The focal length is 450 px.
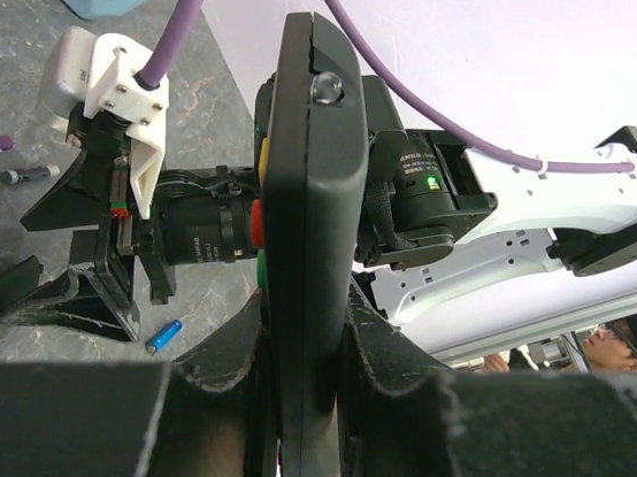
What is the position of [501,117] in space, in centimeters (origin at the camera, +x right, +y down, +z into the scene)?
(30.8, -20.3, 75.0)

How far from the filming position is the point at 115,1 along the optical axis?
43.2cm

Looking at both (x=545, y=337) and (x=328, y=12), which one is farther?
(x=545, y=337)

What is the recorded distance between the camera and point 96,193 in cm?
27.8

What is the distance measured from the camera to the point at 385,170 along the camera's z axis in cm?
23.4

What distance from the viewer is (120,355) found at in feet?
1.132

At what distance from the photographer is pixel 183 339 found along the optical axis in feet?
1.371

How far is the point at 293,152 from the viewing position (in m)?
0.061

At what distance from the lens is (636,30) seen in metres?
0.677

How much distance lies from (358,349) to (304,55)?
0.170ft

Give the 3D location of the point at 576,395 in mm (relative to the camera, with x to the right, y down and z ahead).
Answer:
(19, 11, 33)

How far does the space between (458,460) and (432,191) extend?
0.251 metres

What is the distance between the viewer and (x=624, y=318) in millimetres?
925

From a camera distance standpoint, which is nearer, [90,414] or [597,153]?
[90,414]

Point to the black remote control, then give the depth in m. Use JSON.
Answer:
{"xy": [309, 215], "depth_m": 0.060}

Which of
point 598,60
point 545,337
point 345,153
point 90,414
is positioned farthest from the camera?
point 545,337

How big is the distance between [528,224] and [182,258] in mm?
244
